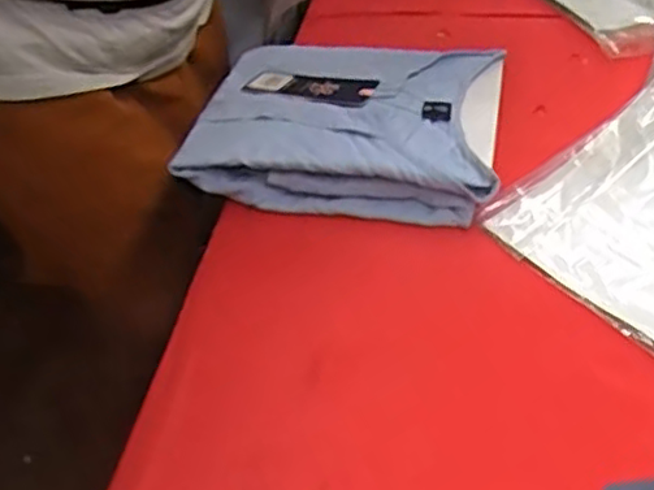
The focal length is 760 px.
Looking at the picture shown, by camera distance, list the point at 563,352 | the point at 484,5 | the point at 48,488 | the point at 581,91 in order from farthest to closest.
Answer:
the point at 48,488, the point at 484,5, the point at 581,91, the point at 563,352

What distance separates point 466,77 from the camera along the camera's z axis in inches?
26.83

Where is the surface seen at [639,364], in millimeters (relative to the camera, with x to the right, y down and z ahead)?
(200, 77, 478)

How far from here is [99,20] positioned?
75.2cm

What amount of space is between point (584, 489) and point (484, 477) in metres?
0.056

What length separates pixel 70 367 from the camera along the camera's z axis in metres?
1.599

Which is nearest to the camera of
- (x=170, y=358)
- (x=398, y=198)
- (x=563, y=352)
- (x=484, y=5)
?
(x=563, y=352)

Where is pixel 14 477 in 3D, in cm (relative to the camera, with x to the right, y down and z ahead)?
(-57.0, 42.6, 146.1)

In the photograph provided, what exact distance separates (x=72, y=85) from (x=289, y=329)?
383mm

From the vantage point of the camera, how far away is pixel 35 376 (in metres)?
1.618

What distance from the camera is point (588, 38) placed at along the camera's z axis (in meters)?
0.763

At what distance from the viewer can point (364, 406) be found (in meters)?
0.482

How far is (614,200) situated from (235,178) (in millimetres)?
298

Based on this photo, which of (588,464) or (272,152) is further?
(272,152)

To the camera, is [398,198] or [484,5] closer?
[398,198]

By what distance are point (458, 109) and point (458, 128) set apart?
34 mm

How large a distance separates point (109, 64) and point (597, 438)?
0.580 m

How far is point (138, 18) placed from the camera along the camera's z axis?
772mm

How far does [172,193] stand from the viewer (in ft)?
2.782

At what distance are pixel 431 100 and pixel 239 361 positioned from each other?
0.288 metres

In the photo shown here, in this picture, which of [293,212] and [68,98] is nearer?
[293,212]

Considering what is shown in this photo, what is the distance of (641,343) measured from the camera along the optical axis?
0.489 metres

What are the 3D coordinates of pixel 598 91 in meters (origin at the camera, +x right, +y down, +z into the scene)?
(0.258, -0.146, 0.702)
